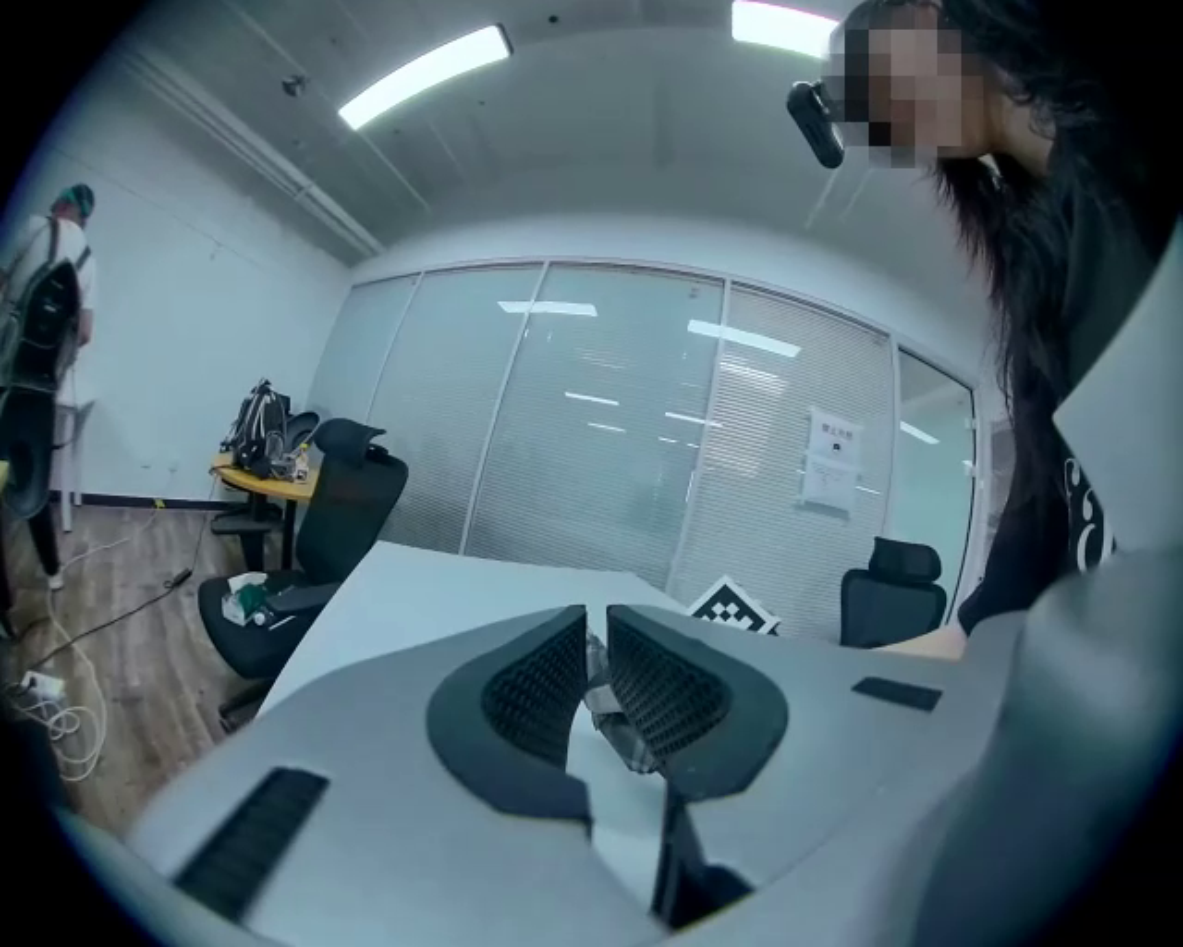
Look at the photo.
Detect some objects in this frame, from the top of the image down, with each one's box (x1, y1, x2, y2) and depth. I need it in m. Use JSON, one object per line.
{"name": "white paper sign", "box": [808, 407, 863, 468], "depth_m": 1.128}
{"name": "white paper sign", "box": [800, 453, 858, 512], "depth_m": 1.120}

